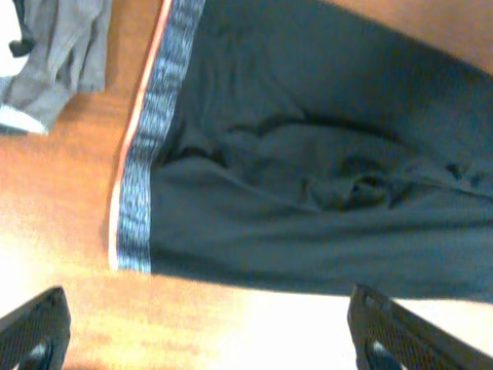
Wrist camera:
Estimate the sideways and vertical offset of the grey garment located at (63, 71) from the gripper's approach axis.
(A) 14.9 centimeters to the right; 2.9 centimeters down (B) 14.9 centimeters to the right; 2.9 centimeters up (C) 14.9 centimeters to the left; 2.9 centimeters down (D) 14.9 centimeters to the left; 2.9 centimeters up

D

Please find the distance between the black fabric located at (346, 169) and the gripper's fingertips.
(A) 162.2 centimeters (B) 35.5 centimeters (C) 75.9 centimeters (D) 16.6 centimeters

B

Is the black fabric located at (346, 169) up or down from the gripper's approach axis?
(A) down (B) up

A

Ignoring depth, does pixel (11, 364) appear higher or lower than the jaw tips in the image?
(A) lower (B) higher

A

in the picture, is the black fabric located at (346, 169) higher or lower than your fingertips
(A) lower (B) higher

B

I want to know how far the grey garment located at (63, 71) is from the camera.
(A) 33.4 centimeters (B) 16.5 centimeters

A

